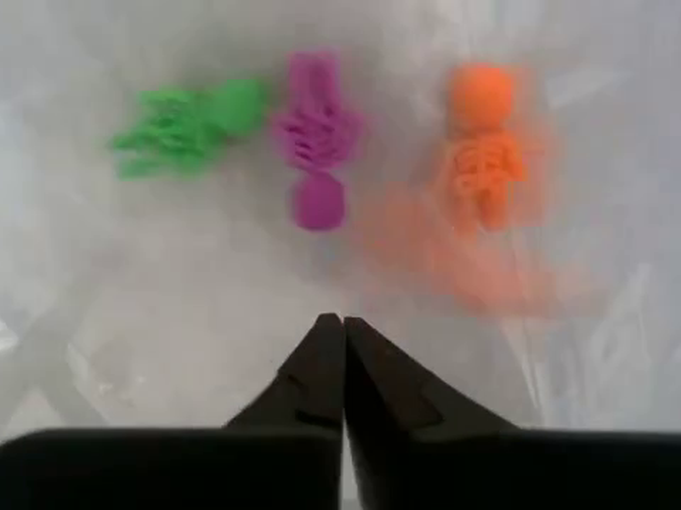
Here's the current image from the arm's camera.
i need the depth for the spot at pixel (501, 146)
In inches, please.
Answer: 4.1 inches.
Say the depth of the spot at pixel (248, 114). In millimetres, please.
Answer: 95 millimetres.
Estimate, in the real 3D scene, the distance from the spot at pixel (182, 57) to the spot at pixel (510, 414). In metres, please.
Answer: 0.132 metres.
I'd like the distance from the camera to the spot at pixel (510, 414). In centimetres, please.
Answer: 14.3 centimetres.
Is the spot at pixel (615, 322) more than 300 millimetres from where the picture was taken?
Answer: Nope.
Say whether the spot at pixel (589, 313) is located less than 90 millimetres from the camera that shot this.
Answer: Nope.
